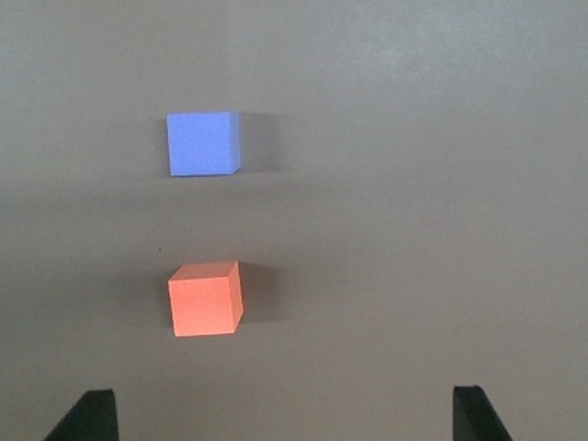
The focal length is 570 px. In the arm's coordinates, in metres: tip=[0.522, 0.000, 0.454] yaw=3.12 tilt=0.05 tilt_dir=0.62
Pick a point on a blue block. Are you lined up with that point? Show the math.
Blue block: pixel (204, 139)
Going straight down, the gripper lands at: (326, 183)
Gap right in the picture ≈ -0.114 m
Gap up in the picture ≈ 0.053 m
Picture right, in the arm's axes = (cos(yaw), sin(yaw)) = (cos(3.12), sin(3.12)) = (-1.000, 0.022)
Picture up, in the arm's axes = (-sin(yaw), cos(yaw)) = (-0.022, -1.000)
Move = gap right · picture right + gap up · picture up = -0.114 · (-1.000, 0.022) + 0.053 · (-0.022, -1.000) = (0.113, -0.056) m
New position = tip + move = (0.522, 0.000) + (0.113, -0.056) = (0.635, -0.056) m
Length of the move = √(0.113² + (-0.056)²) = 0.126 m
Lined up (within 0.02 m)? 0.126 ≥ 0.02, so no
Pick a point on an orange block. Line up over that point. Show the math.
Orange block: pixel (204, 289)
Going straight down, the gripper lands at: (326, 183)
Gap right in the picture ≈ -0.124 m
Gap up in the picture ≈ -0.100 m
Picture right, in the arm's axes = (cos(yaw), sin(yaw)) = (cos(3.12), sin(3.12)) = (-1.000, 0.022)
Picture up, in the arm's axes = (-sin(yaw), cos(yaw)) = (-0.022, -1.000)
Move = gap right · picture right + gap up · picture up = -0.124 · (-1.000, 0.022) + (-0.100) · (-0.022, -1.000) = (0.126, 0.097) m
New position = tip + move = (0.522, 0.000) + (0.126, 0.097) = (0.648, 0.097) m
Length of the move = √(0.126² + 0.097²) = 0.159 m
Lined up already (within 0.02 m)? 0.159 ≥ 0.02, so no
